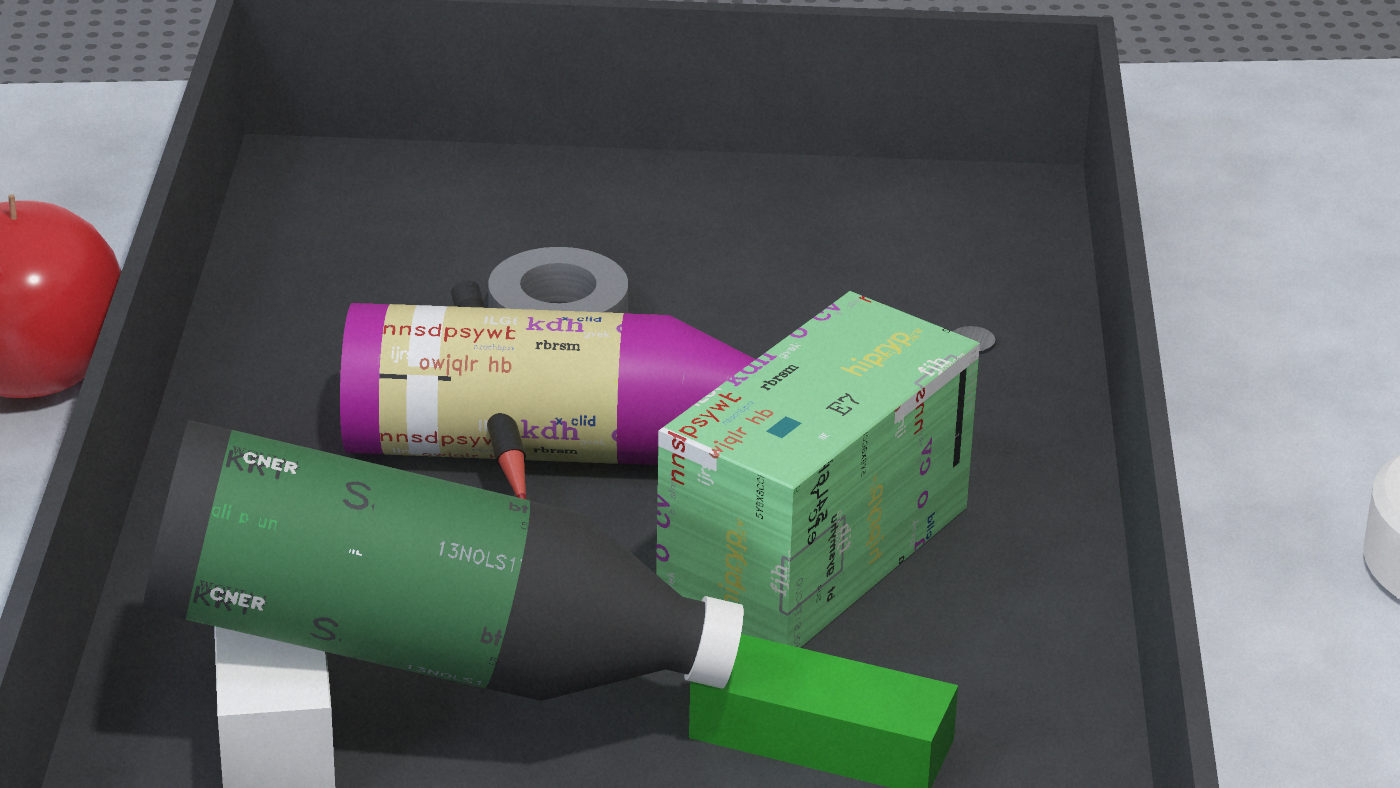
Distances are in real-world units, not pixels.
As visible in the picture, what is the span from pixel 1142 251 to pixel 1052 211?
17.0 centimetres

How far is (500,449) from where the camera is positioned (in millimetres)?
1287

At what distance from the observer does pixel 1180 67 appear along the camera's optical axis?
162.6cm

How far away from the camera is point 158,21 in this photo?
315.9cm

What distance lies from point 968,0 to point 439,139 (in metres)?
1.748

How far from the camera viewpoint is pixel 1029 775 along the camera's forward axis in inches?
46.35

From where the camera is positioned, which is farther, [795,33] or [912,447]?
[795,33]

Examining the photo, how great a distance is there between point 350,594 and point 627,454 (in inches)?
8.24

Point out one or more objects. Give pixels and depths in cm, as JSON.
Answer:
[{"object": "bottle", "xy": [418, 573], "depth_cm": 112.4}, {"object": "block", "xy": [828, 714], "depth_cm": 116.4}]

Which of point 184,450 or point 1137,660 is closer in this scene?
point 184,450

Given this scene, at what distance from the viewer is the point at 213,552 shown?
1116 mm

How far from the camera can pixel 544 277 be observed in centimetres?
142.3

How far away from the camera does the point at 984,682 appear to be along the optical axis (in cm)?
122.0

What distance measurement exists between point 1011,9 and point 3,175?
5.994 ft

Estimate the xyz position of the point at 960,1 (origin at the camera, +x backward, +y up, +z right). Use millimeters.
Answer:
(-3228, 376, 250)

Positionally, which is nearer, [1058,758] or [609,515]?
[1058,758]

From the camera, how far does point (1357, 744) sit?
1.200 meters

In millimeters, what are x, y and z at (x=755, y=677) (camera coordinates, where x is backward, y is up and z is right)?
(-1180, -99, 19)
